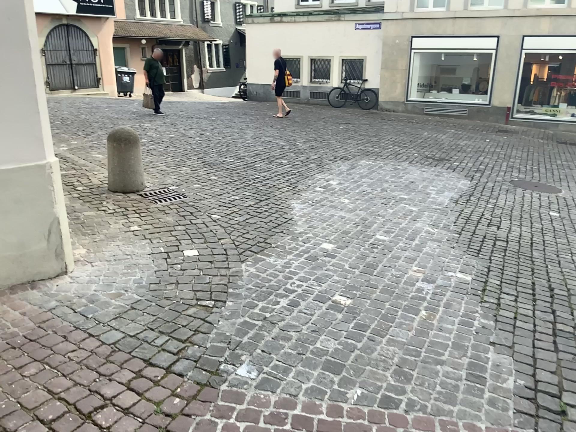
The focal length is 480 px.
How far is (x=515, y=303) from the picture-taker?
10.9ft

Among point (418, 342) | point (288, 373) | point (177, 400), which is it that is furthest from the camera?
point (418, 342)

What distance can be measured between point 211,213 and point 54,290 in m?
1.92

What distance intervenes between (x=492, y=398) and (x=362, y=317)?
88cm

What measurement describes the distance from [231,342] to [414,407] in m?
0.98

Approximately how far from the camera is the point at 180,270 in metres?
3.39

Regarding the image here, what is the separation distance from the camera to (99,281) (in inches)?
124

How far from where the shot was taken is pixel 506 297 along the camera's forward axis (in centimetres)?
342

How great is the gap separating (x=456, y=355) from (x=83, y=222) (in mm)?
3250

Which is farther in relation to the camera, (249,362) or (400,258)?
(400,258)

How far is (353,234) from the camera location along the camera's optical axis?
4.43 metres

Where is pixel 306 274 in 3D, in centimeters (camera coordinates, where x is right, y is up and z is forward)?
(17, -43, 348)

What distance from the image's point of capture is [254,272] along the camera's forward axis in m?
3.45

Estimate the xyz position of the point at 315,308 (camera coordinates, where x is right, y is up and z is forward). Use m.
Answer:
(0.20, -0.58, 2.99)

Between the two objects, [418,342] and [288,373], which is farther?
[418,342]

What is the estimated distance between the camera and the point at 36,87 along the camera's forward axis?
2793 millimetres

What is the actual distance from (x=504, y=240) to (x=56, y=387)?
13.6ft

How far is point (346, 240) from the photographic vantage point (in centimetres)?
425

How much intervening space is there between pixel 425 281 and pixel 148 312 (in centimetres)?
201

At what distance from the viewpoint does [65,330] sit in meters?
2.55

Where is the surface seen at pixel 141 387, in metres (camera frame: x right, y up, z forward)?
(-0.64, -0.78, 2.17)

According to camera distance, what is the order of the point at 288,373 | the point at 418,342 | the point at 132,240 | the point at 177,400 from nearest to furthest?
1. the point at 177,400
2. the point at 288,373
3. the point at 418,342
4. the point at 132,240
